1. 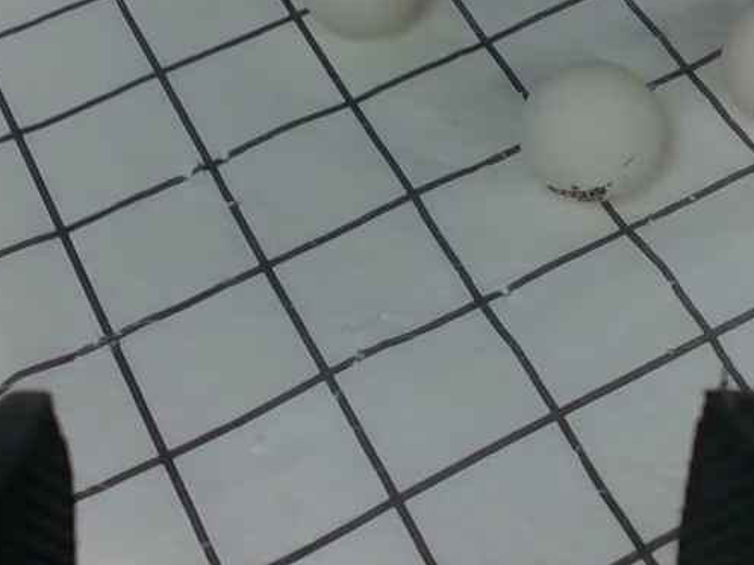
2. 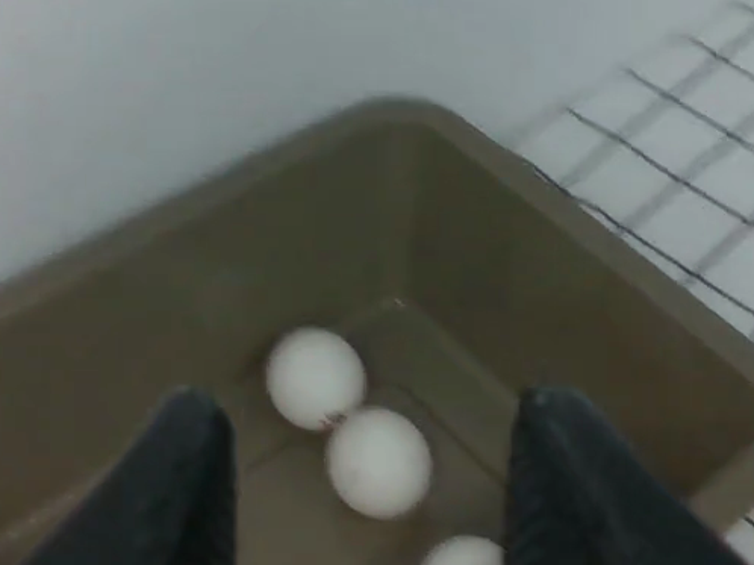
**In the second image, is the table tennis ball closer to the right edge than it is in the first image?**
no

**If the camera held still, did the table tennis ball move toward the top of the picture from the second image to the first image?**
yes

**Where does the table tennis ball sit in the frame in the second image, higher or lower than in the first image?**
lower

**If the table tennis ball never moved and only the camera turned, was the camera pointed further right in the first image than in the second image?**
no

